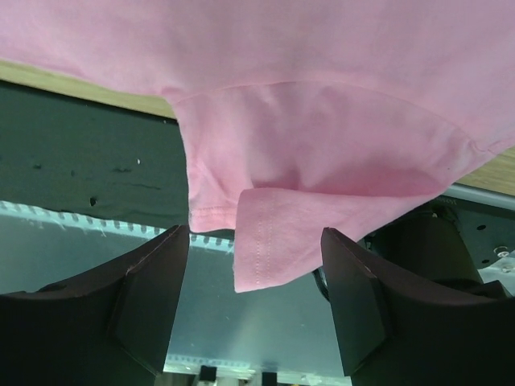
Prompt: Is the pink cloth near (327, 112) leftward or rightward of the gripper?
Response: Right

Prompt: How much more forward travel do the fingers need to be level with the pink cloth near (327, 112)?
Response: 7.3 cm

